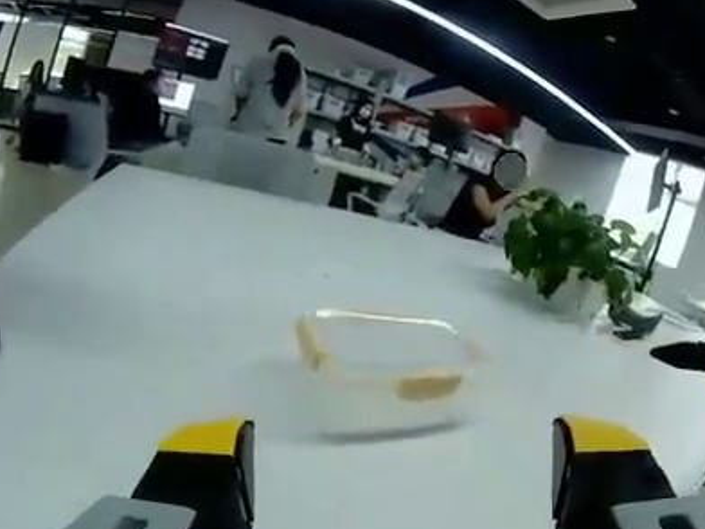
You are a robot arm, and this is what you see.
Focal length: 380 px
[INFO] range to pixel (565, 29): 281.0 centimetres.
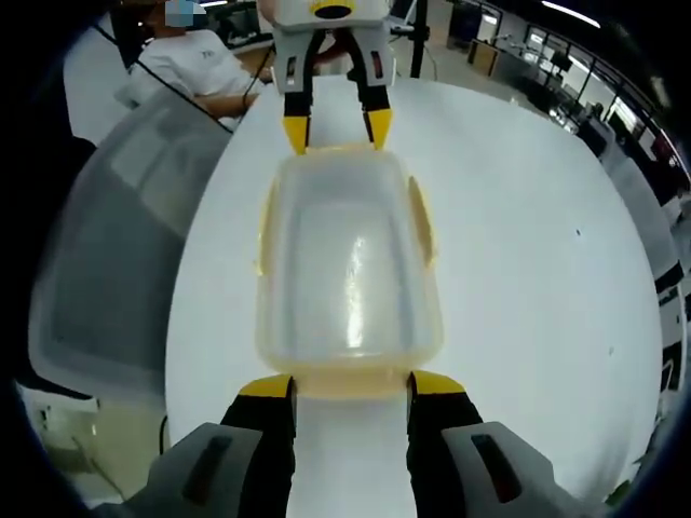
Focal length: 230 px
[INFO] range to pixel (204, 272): 22.0 centimetres.
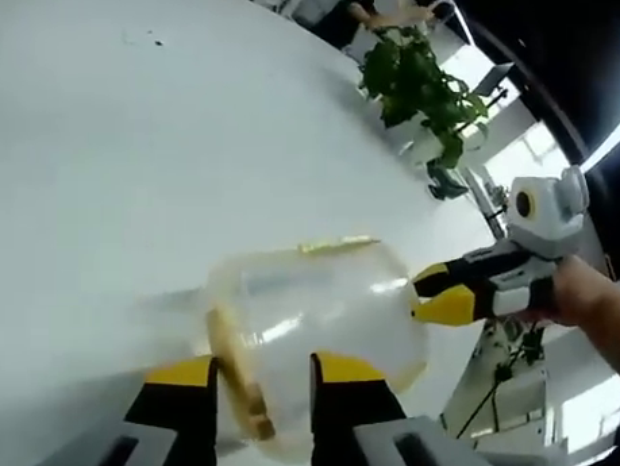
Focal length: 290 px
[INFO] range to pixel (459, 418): 196.0 centimetres.
